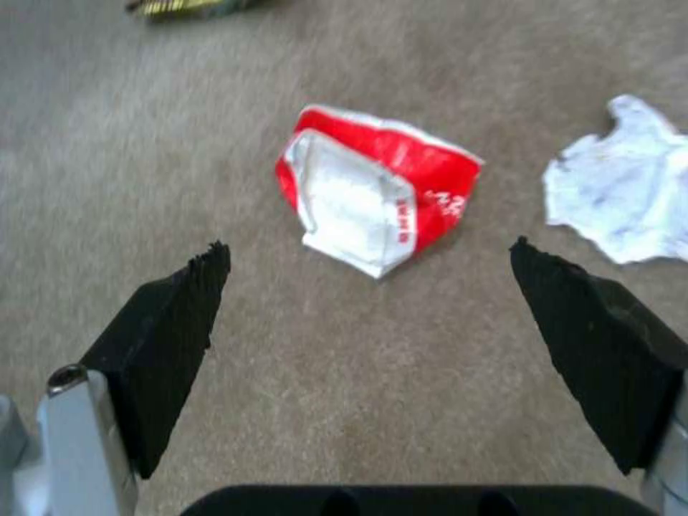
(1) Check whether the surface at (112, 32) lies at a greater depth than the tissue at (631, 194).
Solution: Yes.
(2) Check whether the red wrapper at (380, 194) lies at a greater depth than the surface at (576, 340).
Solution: Yes.
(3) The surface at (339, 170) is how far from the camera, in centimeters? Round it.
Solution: Approx. 26cm.
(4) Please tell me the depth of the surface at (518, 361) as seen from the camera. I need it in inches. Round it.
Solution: Approx. 9in.
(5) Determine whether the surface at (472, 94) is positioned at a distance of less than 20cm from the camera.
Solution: No.
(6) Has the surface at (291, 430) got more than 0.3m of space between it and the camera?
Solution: No.
